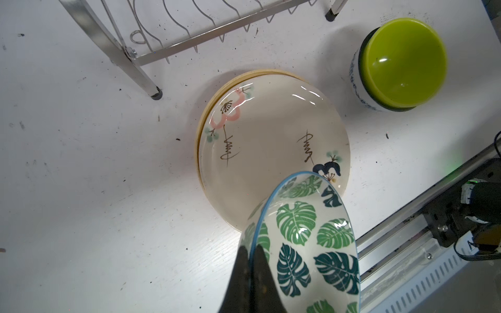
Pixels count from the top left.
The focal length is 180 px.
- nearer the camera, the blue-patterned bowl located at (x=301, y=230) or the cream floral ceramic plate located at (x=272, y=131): the blue-patterned bowl
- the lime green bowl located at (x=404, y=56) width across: 117 millimetres
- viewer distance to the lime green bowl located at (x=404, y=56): 259 millimetres
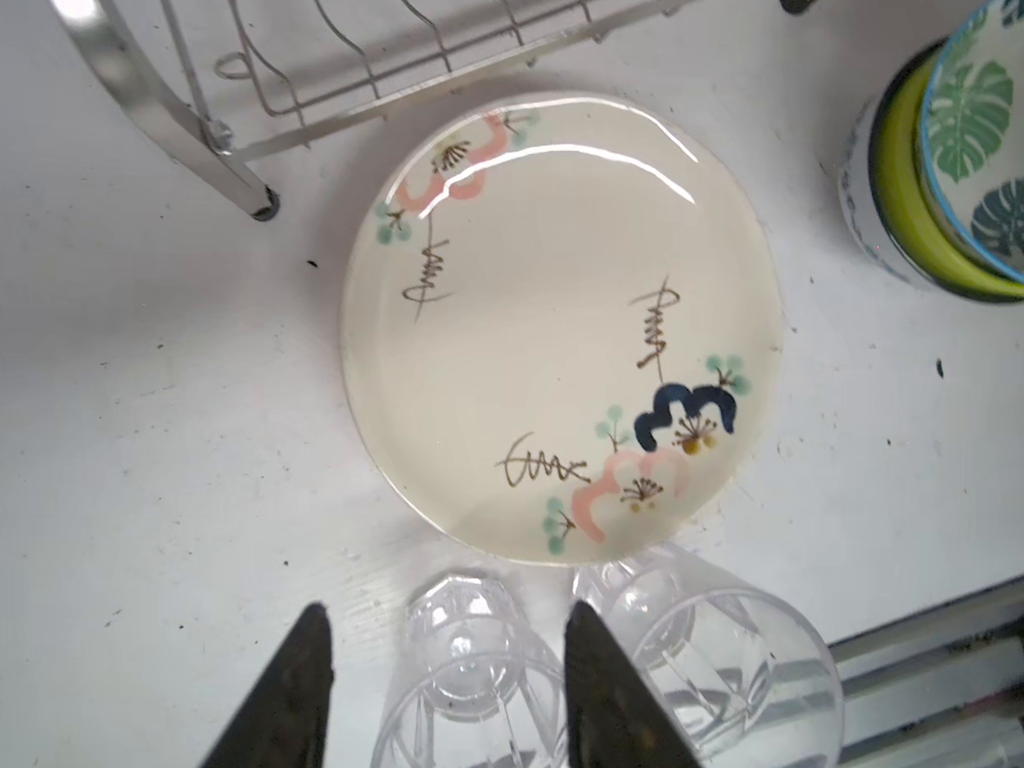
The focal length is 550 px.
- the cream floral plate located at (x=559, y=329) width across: 199 millimetres
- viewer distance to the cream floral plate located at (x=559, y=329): 262 millimetres
